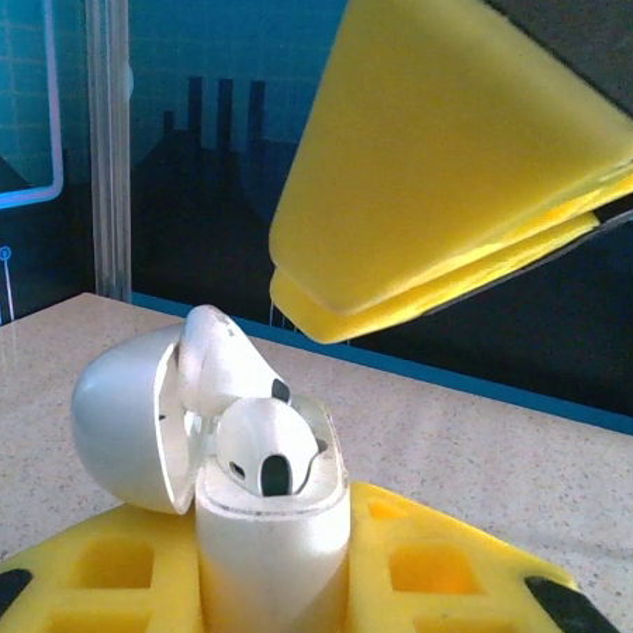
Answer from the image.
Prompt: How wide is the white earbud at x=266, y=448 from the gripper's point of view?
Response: 0.5 inches.

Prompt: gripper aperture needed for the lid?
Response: 0.6 inches.

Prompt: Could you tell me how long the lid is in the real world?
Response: 0.9 inches.

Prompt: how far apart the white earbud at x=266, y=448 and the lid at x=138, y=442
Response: 0.6 inches.

